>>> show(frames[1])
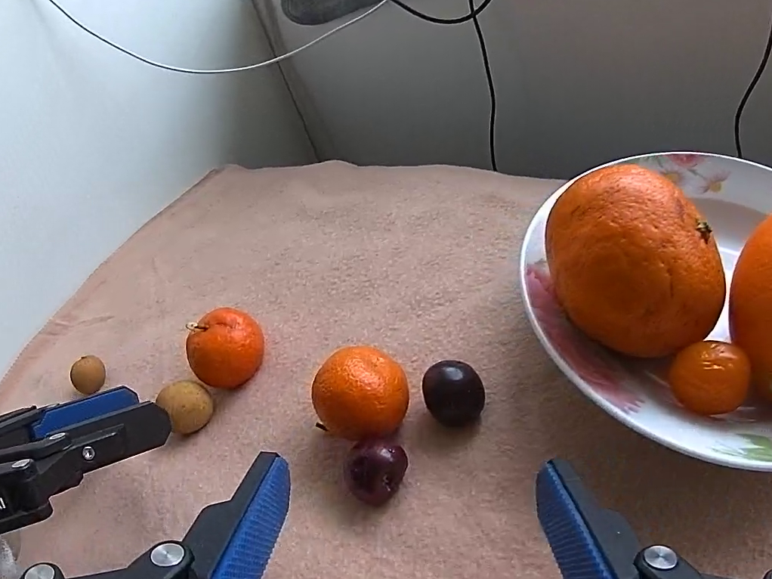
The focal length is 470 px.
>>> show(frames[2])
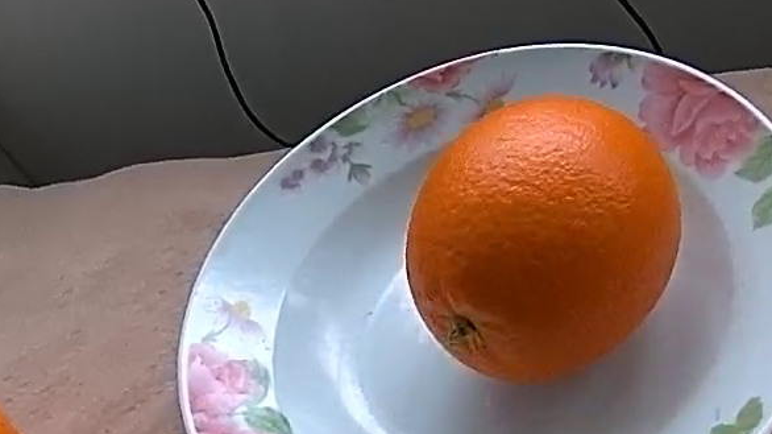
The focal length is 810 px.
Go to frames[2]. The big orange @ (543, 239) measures 6.9 centimetres across.
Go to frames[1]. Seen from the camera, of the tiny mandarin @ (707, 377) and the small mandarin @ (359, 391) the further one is the small mandarin.
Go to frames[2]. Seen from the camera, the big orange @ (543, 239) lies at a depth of 16.5 centimetres.
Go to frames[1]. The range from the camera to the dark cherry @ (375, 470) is 15.5 centimetres.
